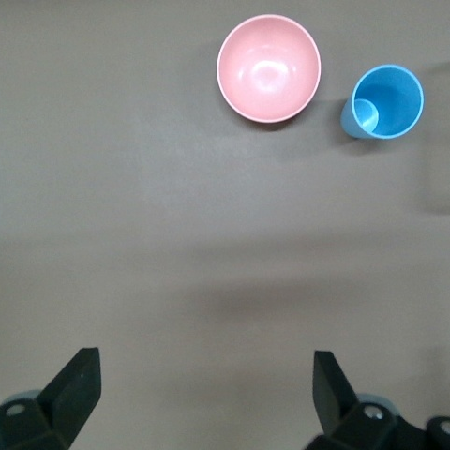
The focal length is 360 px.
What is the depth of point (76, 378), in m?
0.127
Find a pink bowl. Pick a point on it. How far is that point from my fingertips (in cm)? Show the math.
Where the fingertips would meet: at (210, 358), depth ≈ 16.4 cm
Pink bowl: at (268, 67), depth ≈ 51.0 cm
Ahead = object depth − fingertip depth = 51.0 − 16.4 = 34.6 cm
Right of the fingertips ≈ 6.0 cm
Down from the fingertips ≈ -28.3 cm
Total distance = √(ahead² + right² + down²) = √(34.6² + 6.0² + (-28.3)²) = 45.1 cm
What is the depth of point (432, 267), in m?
0.547
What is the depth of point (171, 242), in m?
0.555
